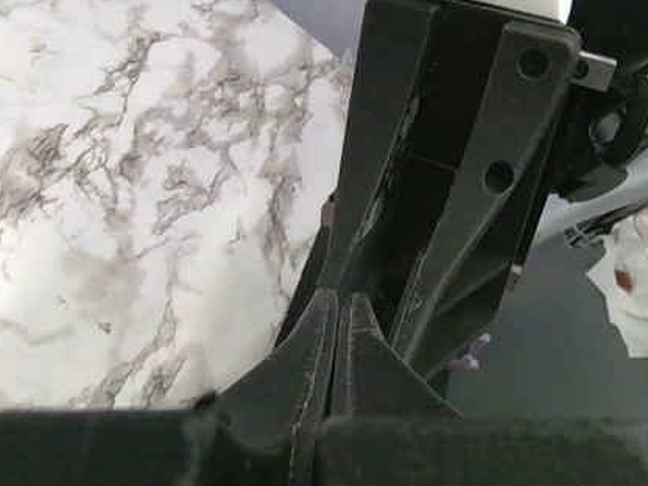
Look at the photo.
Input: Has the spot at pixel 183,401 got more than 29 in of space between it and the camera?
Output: no
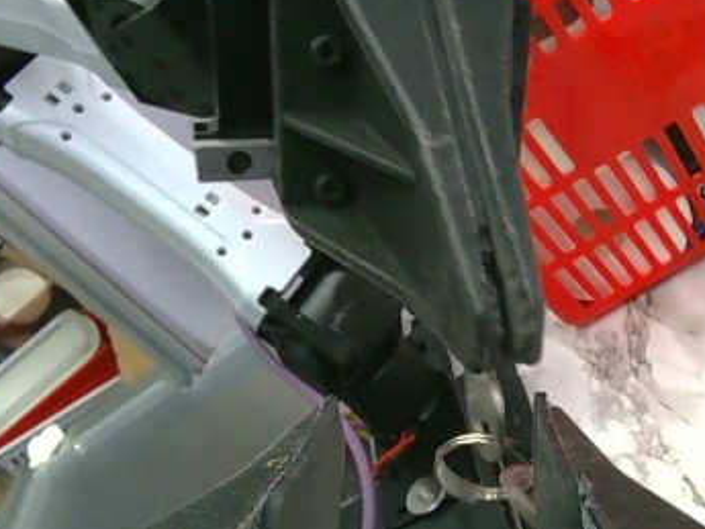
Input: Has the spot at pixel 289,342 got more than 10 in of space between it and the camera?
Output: yes
